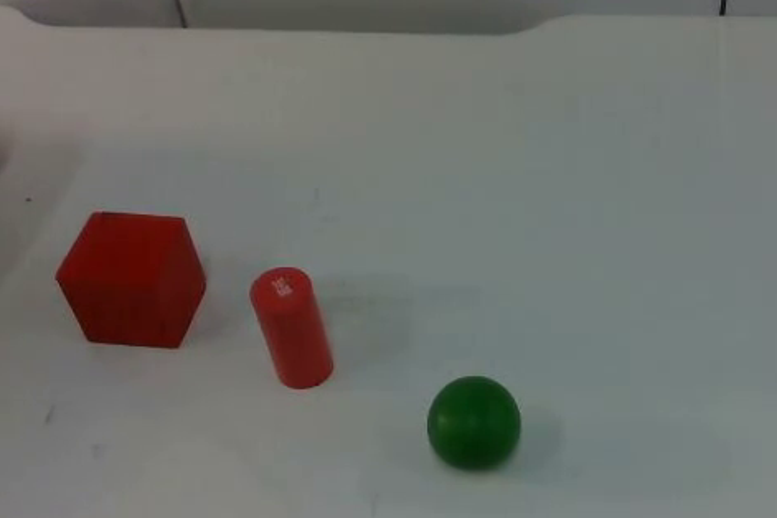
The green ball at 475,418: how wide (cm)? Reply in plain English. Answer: Around 4.2 cm, I'd say.
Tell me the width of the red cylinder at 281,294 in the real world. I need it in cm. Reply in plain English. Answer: Around 2.8 cm, I'd say.
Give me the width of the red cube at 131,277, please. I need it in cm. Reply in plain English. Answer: Just about 7.5 cm.
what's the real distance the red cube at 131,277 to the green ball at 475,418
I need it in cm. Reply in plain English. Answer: Approximately 18.7 cm.
